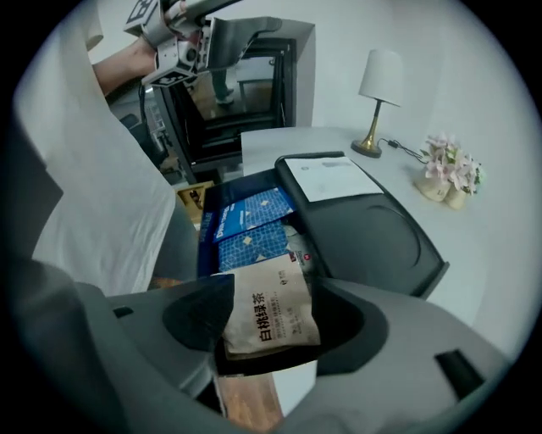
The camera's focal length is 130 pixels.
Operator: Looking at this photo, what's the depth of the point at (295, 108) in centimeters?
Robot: 78.5
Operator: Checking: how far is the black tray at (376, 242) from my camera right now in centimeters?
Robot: 10.6
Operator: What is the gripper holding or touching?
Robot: A cream packet with Chinese writing.
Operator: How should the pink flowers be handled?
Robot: Lift them gently by their pots so the petals and stems aren't crushed.
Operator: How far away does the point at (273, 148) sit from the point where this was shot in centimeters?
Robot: 43.2
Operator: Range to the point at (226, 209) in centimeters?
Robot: 21.1
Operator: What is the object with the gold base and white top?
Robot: It is a table lamp with a white shade.
